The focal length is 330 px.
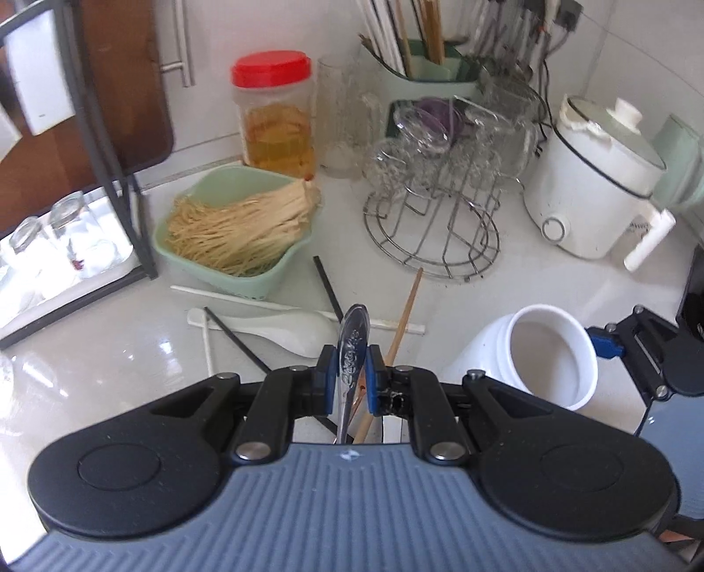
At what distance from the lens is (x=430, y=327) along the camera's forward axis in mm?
302

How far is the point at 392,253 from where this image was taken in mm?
353

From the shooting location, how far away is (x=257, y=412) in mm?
73

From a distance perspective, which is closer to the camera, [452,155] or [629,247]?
[452,155]

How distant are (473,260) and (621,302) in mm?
248

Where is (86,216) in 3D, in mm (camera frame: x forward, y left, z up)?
(262, 282, 66)

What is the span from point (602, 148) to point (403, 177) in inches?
9.55

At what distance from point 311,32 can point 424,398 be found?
44.1 cm

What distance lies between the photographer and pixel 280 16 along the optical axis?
11.93 inches

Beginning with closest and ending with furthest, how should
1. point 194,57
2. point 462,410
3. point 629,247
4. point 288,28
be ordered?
point 462,410, point 194,57, point 288,28, point 629,247

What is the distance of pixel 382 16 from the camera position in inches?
10.82

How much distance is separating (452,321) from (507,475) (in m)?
0.268

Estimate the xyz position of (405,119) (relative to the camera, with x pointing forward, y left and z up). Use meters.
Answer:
(0.299, -0.054, 0.159)

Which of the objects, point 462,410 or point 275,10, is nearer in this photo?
point 462,410

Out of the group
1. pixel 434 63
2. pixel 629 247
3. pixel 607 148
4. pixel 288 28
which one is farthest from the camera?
pixel 629 247

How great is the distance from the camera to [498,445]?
0.186ft

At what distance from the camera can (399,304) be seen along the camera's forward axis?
0.314 m

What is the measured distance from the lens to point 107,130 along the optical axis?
23.9cm

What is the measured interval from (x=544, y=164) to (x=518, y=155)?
0.042 m

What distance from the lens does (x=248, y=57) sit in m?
0.307

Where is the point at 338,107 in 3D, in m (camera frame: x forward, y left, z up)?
(0.355, 0.015, 0.203)

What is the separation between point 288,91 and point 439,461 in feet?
1.155

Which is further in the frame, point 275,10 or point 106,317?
point 275,10
